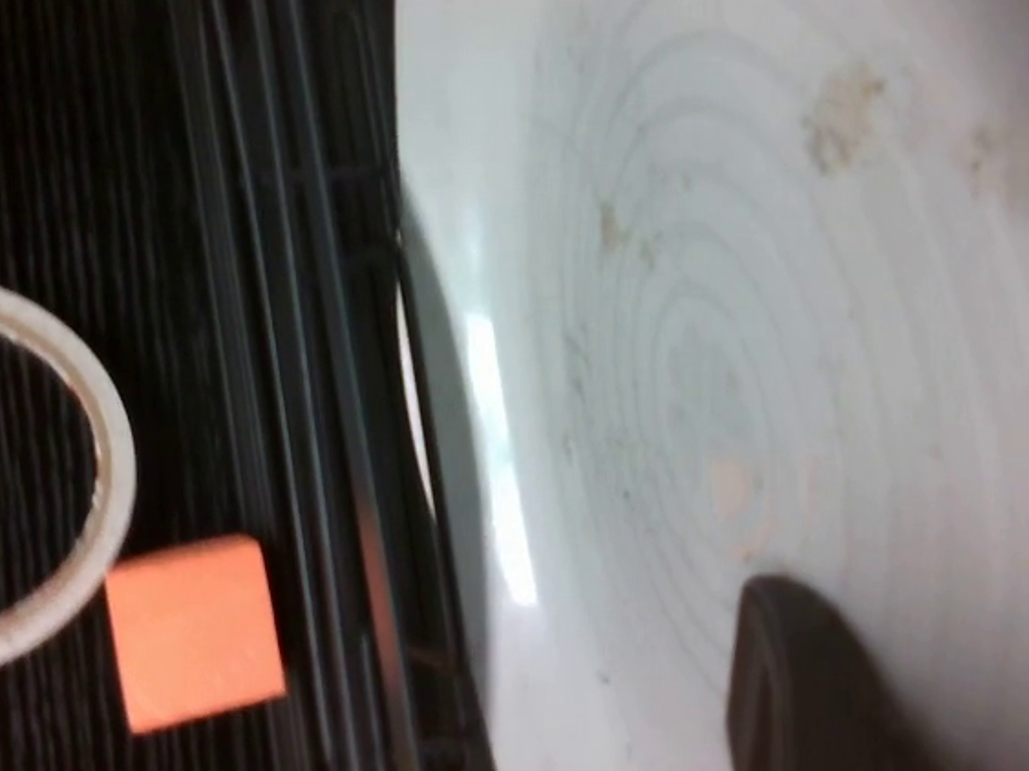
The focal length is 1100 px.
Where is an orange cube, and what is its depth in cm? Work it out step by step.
Position in the image: (190, 607)
Edges: (177, 548), (210, 713)
Size in the image = √((210 - 177)² + (713 - 548)²) = 168 px
Actual size ≈ 3.9 cm
Distance = focal length · actual size / size in the image = 1100 · 3.9 / 168 = 25.5 cm
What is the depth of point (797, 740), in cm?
8.5
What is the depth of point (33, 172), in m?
0.290
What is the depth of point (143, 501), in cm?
29.0
